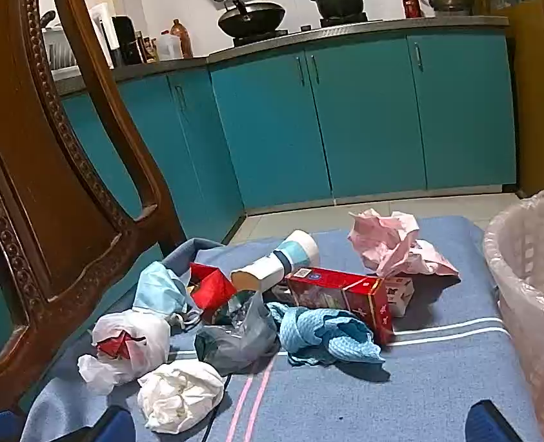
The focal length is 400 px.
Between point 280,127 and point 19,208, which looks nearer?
point 19,208

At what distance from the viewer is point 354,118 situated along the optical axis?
1618 mm

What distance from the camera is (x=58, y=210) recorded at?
0.383m

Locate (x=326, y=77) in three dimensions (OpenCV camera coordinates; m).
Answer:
(0.212, -0.604, 1.575)

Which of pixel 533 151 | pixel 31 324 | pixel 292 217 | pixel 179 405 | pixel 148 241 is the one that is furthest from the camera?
pixel 292 217

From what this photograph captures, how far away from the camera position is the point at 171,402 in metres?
0.263

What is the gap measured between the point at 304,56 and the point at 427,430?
157.2 centimetres

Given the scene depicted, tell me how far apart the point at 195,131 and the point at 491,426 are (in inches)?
60.13

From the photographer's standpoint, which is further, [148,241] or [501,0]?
[501,0]

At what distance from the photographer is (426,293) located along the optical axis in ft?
1.172

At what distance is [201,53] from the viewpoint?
2108 millimetres

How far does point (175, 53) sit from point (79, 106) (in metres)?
1.268

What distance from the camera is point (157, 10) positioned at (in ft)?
6.705

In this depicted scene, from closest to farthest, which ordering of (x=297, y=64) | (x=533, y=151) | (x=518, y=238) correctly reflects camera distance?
(x=518, y=238) < (x=533, y=151) < (x=297, y=64)

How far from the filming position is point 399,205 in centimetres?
165.7

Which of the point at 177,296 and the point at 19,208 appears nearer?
the point at 19,208

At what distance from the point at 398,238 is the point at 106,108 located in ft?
1.381

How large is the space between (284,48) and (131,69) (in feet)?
2.294

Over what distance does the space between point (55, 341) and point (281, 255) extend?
240 millimetres

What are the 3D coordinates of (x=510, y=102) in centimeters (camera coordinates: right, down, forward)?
(97.4, -54.7, 141.1)

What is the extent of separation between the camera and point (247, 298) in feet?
1.091

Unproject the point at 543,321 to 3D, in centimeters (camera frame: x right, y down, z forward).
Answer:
(19.4, 6.4, 23.0)

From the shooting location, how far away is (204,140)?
158.5 cm
